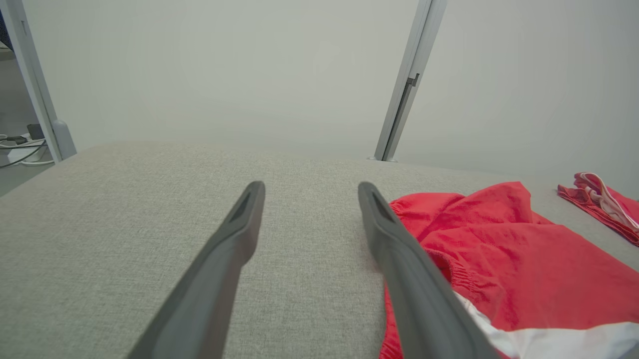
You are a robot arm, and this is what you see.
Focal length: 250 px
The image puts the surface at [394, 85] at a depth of 65.5 centimeters.
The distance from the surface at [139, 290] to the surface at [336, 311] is 15.7 centimeters.
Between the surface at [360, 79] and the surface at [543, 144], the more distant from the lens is the surface at [543, 144].
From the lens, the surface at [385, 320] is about 19.4 centimeters away.
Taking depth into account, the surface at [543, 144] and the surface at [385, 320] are 88.6 centimeters apart.
